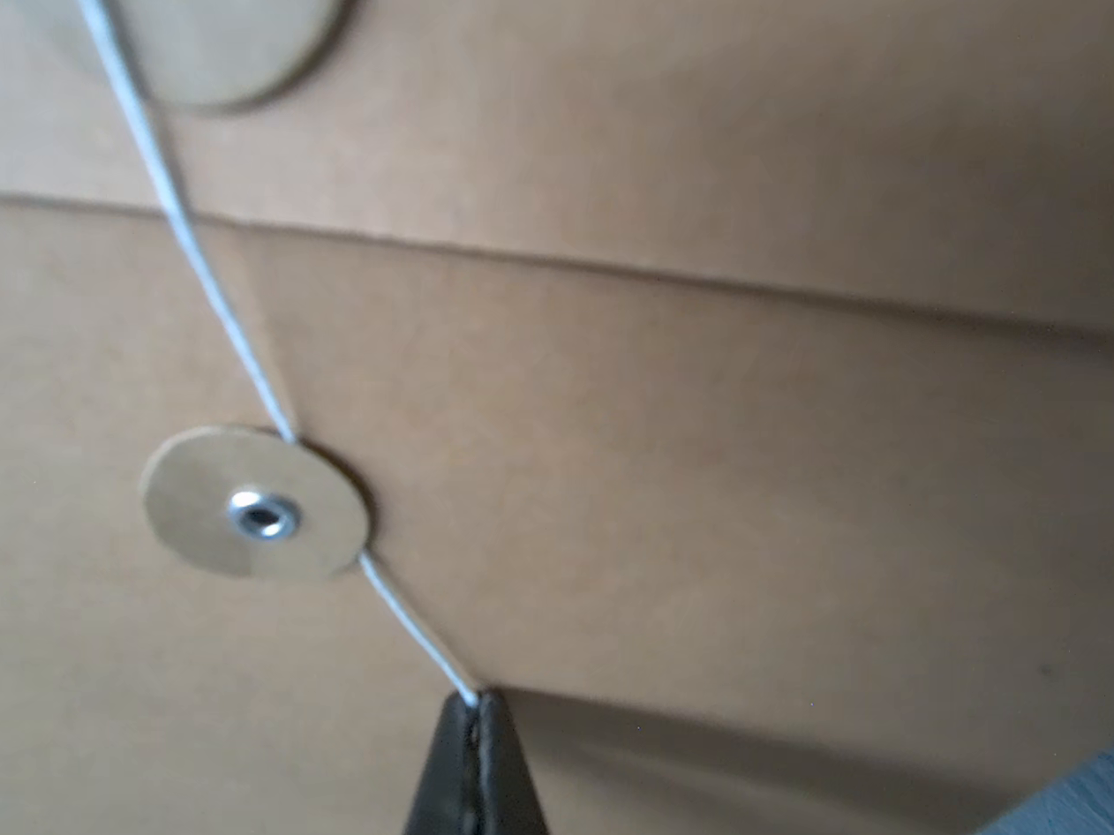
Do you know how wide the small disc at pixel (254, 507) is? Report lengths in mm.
roughly 29 mm
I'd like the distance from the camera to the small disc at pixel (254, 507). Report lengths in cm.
roughly 7.2 cm
